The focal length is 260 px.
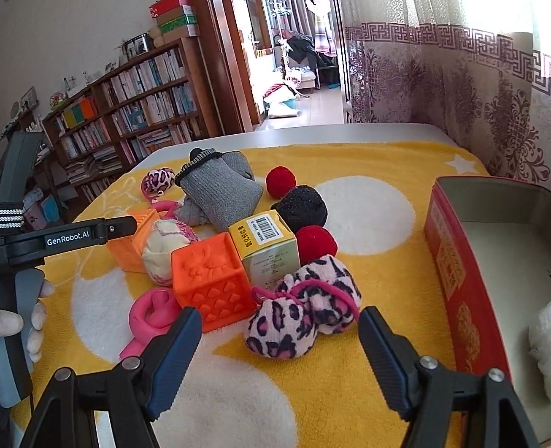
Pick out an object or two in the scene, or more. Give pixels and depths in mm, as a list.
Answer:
- red tin [495,258]: 185 mm
- leopard pouch [284,329]: 146 mm

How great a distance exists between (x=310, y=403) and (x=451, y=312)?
0.12 m

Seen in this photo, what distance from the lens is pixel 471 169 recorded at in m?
0.32

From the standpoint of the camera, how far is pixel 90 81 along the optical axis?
1446mm

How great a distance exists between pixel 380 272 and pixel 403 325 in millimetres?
57

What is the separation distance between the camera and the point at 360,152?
1.335 feet

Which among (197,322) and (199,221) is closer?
(197,322)

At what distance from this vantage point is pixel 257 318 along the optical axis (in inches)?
6.08

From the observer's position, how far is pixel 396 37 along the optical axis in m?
0.42

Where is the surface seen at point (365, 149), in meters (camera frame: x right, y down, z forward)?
(0.152, -0.129, 0.411)

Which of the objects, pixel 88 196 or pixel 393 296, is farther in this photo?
pixel 88 196

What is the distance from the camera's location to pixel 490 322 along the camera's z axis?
0.10 meters

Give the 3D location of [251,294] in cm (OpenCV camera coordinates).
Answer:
(-1.8, 5.2, 18.8)

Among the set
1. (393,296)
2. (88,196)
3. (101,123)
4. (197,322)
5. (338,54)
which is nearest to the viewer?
(197,322)

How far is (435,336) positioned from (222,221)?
0.743ft

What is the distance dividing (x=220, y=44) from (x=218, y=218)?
1.63 metres

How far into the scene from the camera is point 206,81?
1.50 meters

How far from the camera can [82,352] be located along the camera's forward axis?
0.18 metres
